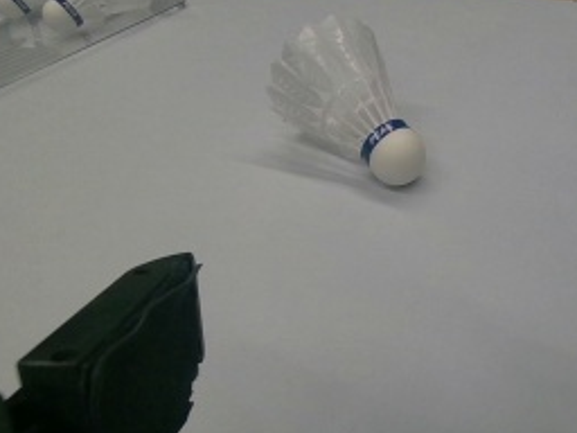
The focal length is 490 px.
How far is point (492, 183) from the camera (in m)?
0.221
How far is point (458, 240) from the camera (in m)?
0.197
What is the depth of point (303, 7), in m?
0.417
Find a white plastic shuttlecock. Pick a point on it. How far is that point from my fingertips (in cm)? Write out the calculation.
Where the fingertips would meet: at (400, 272), depth ~ 11.2 cm
White plastic shuttlecock: at (332, 95), depth ~ 22.1 cm
Forward = object depth - fingertip depth = 22.1 - 11.2 = 10.9 cm
Right of the fingertips ~ -2.2 cm
Down from the fingertips ~ -7.3 cm
Distance = sqrt(forward**2 + right**2 + down**2) = sqrt(10.9**2 + (-2.2)**2 + (-7.3)**2) = 13.3 cm
